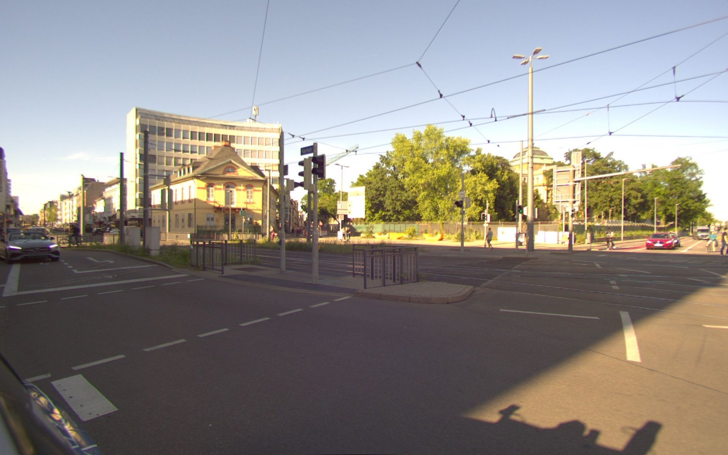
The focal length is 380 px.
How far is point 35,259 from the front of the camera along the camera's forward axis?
17.0 m

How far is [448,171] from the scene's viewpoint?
72.5 metres

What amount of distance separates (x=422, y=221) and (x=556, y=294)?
222ft

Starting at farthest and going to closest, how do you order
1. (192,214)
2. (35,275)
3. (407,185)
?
(407,185) → (192,214) → (35,275)

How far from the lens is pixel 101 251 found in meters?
20.6

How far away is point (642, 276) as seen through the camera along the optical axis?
38.1ft

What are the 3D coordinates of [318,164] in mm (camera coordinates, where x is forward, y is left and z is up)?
(9239, 968, 1463)

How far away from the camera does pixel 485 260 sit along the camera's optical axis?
16844 millimetres

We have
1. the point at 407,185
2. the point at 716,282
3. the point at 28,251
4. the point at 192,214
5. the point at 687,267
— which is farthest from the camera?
the point at 407,185

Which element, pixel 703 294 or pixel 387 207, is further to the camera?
pixel 387 207

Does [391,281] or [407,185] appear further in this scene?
[407,185]

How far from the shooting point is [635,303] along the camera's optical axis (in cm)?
729

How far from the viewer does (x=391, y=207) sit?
3040 inches

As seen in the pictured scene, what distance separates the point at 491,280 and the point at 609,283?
10.2 feet

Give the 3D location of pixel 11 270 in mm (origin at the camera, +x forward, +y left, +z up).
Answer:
(12733, 11692, -1435)

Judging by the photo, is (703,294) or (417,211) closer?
(703,294)

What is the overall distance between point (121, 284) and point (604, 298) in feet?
35.7

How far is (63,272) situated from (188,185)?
49219 millimetres

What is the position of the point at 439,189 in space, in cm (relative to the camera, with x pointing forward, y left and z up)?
(7373, -1574, 703)

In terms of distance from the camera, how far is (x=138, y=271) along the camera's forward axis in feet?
38.1

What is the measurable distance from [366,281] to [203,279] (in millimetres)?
4248

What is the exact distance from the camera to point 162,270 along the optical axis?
11.8 meters

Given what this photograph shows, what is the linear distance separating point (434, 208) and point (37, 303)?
7156 cm
